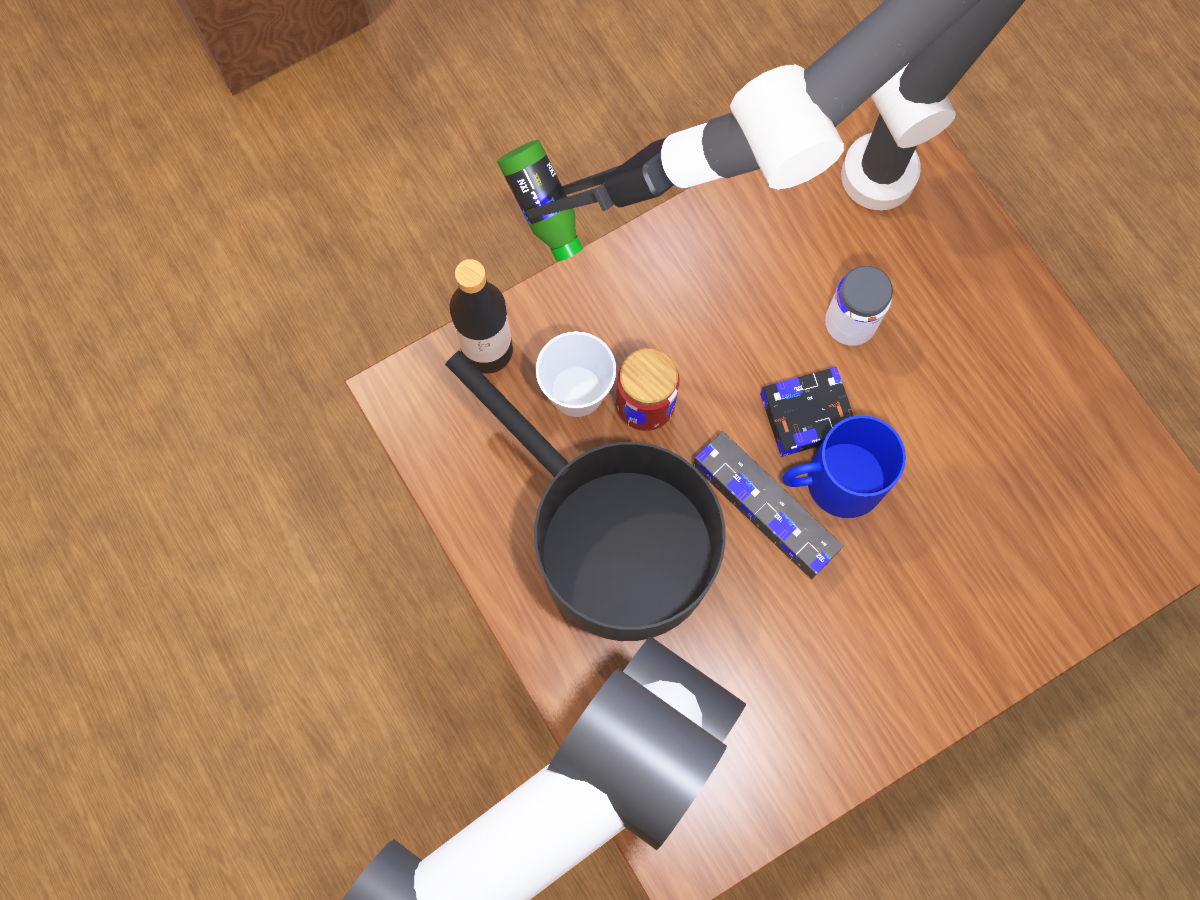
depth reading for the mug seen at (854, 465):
1.58 m
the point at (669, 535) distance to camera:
1.56 m
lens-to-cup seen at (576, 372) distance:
1.61 m
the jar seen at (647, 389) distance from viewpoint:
1.49 m
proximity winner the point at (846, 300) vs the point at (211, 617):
the point at (846, 300)
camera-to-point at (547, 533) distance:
1.56 m
